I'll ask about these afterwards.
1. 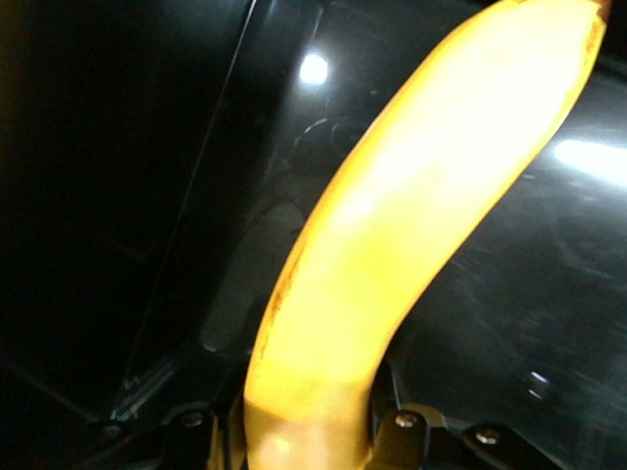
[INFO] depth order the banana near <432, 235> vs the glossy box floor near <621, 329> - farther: glossy box floor
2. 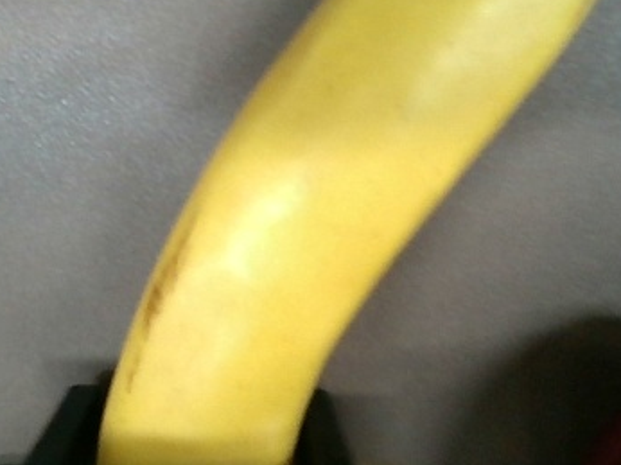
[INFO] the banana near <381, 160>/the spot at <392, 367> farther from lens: spot at <392, 367>
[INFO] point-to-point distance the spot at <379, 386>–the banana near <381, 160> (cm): 6.6
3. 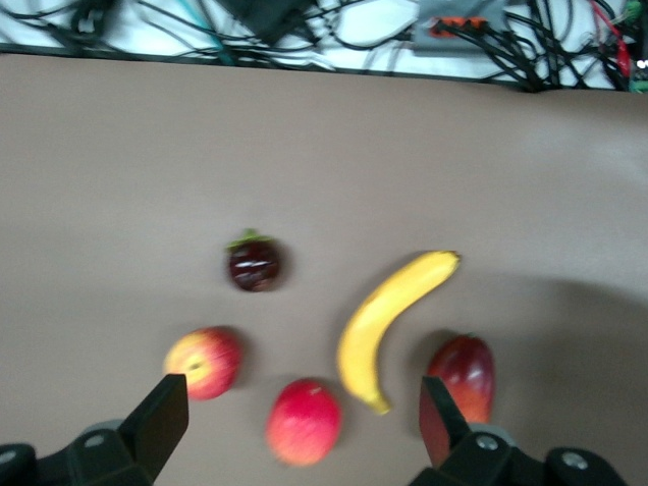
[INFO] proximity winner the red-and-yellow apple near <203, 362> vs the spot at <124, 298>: red-and-yellow apple near <203, 362>
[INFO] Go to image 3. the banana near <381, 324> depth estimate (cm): 40.7
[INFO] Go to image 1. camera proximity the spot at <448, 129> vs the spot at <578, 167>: spot at <448, 129>
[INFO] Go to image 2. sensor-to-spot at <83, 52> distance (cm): 14.3
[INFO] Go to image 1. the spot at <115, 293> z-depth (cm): 16.5
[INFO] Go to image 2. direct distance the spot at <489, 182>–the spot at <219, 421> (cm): 7.1
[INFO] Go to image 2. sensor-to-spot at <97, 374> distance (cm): 15.9
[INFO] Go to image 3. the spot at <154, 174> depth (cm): 47.6
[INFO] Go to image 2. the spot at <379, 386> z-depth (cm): 15.6
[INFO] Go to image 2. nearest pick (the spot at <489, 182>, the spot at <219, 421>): spot at <219, 421>
